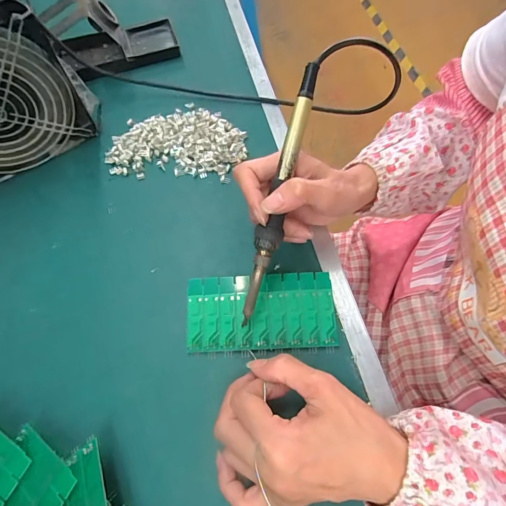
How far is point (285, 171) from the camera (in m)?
0.257
